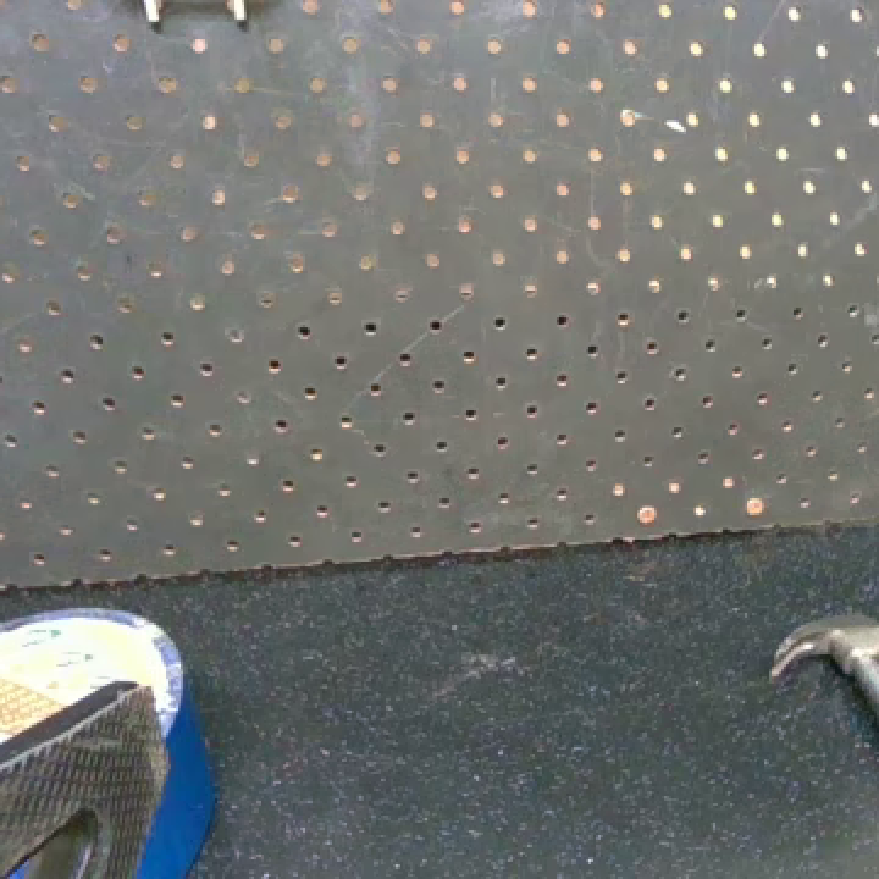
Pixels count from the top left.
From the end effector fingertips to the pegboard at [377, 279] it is twenty-four centimetres.
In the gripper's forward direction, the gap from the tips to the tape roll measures ten centimetres.
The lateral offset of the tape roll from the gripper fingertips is sixteen centimetres left.
